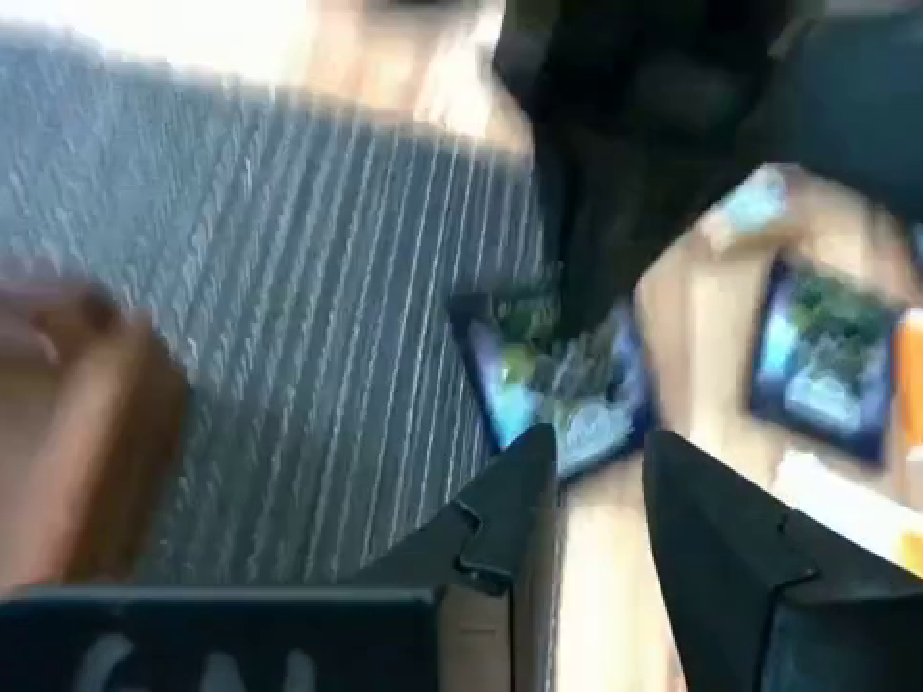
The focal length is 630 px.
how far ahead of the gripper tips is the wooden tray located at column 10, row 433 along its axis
Approx. 3.9 centimeters

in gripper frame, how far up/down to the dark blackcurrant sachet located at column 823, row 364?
3.2 centimeters down

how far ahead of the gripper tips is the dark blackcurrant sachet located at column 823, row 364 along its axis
Approx. 13.1 centimeters

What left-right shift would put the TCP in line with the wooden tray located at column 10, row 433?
14.5 centimeters to the left

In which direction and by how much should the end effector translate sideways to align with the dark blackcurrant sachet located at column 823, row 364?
9.4 centimeters to the right

